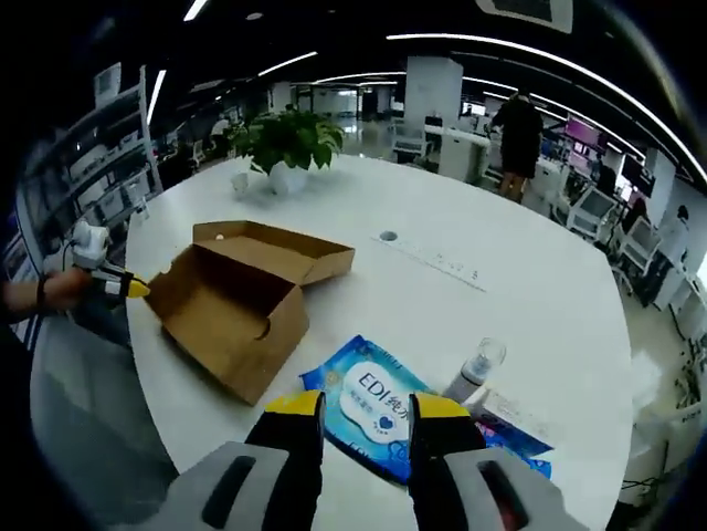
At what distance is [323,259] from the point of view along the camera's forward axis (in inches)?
12.12

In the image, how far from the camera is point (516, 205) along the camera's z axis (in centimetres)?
75.6

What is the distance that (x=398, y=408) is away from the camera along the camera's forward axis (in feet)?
0.760

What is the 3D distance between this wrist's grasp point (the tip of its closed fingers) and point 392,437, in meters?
0.135

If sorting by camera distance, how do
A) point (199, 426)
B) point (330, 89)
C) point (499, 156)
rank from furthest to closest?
1. point (330, 89)
2. point (499, 156)
3. point (199, 426)

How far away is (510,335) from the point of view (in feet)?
1.090

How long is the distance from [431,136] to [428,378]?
3.463 metres

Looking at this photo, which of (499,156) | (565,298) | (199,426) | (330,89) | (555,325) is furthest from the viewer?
(330,89)

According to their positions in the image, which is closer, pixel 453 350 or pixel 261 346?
pixel 261 346

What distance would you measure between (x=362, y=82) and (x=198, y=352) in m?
6.453

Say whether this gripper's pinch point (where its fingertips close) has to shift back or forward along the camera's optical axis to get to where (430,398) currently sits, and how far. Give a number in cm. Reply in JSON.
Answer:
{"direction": "back", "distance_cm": 3.3}

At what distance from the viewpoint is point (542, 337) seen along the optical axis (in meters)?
0.323

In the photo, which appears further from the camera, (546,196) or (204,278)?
(546,196)

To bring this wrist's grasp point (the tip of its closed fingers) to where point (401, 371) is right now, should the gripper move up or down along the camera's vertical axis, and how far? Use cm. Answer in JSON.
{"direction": "down", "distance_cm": 5.0}

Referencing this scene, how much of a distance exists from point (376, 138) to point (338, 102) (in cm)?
179.2

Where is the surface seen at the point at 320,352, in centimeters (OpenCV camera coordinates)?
(-6.2, 9.8, 32.0)

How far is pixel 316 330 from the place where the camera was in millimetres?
348

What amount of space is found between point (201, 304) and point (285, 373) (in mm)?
236

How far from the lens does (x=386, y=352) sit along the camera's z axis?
0.916 ft

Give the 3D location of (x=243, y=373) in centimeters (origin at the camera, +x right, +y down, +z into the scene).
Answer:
(-13.5, 10.1, 22.4)

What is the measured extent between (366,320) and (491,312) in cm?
22.2

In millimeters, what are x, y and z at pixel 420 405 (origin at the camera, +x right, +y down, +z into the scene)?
(24, 53, 90)

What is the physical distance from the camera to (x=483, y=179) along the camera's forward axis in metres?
2.683

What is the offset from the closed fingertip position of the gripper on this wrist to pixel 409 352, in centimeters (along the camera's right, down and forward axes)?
(5.3, 4.3, 19.2)

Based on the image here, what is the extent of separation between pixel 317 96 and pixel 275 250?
632.3 cm

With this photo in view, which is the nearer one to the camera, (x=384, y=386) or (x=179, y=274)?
(x=384, y=386)

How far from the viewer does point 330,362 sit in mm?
264
